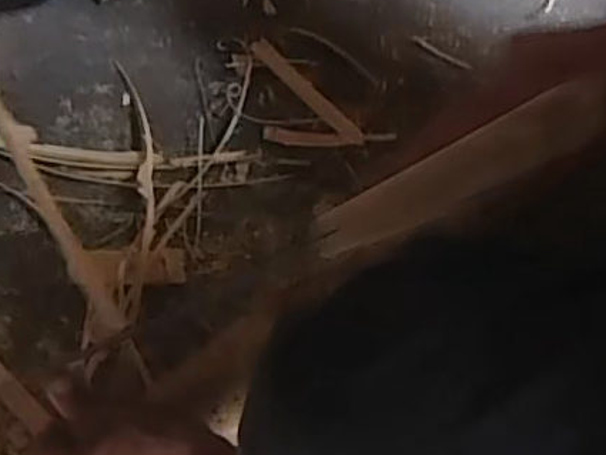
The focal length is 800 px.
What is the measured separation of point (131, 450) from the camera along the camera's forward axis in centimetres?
40.6

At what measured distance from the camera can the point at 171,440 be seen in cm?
40.8

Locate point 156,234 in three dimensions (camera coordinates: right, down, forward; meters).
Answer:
(-0.104, 0.005, 0.564)

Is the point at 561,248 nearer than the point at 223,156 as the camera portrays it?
Yes

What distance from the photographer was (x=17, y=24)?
60.3cm

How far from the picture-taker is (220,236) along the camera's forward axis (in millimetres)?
569

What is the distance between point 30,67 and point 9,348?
210mm

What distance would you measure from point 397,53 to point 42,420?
0.37 m

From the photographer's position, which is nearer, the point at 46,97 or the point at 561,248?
the point at 561,248

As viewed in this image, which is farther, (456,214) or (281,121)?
(281,121)

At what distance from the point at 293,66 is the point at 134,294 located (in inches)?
8.08

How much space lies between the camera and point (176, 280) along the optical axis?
1.831ft

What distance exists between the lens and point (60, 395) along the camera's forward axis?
44.0 centimetres

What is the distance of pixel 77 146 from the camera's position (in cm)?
58.1

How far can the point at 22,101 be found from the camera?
1.928 feet

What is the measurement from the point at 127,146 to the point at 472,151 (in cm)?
31.9

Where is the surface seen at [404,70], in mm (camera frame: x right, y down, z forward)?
(76, -118, 603)

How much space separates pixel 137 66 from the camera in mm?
597

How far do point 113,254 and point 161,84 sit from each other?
13.4cm

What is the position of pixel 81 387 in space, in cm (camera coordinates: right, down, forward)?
(-12.5, 9.0, 44.9)

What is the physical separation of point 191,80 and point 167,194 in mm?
92
